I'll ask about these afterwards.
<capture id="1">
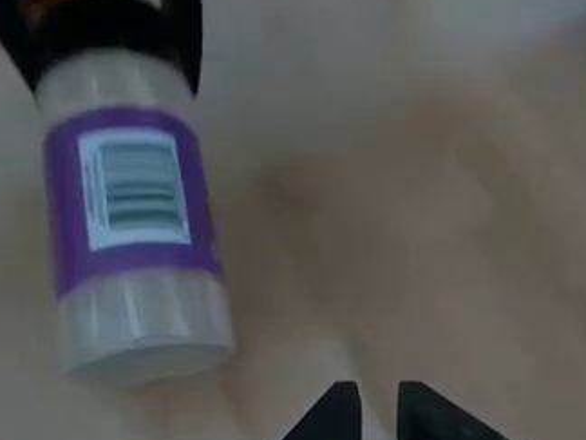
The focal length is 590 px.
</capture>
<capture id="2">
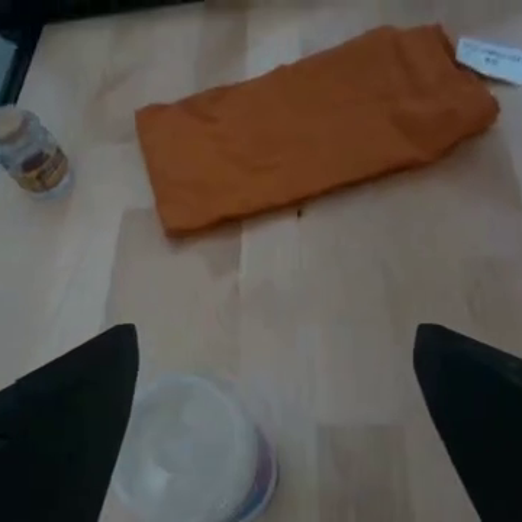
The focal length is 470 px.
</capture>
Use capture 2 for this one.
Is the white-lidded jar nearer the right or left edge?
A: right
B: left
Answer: B
